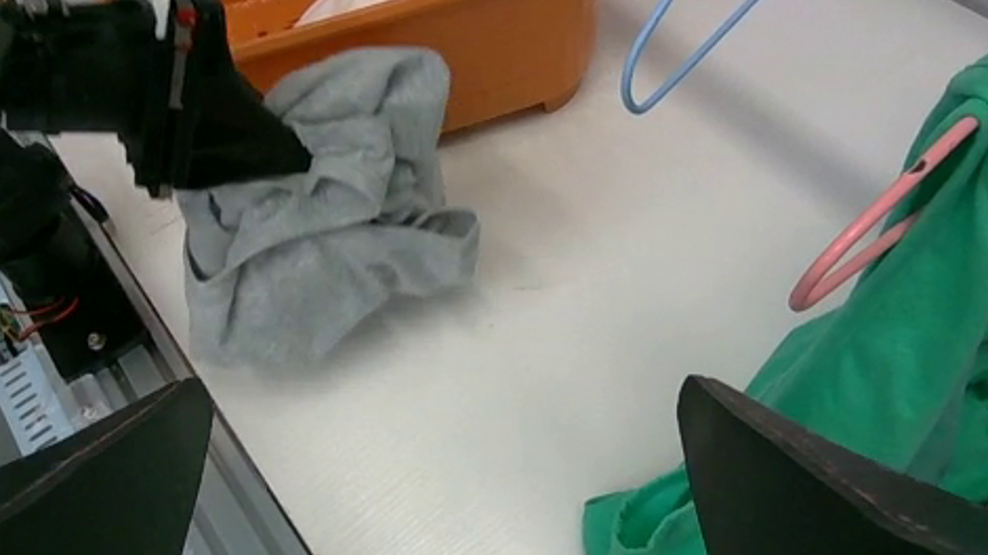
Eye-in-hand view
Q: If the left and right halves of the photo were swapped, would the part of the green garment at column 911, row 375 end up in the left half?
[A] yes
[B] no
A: [A]
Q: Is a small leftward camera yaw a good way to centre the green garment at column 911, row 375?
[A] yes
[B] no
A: [B]
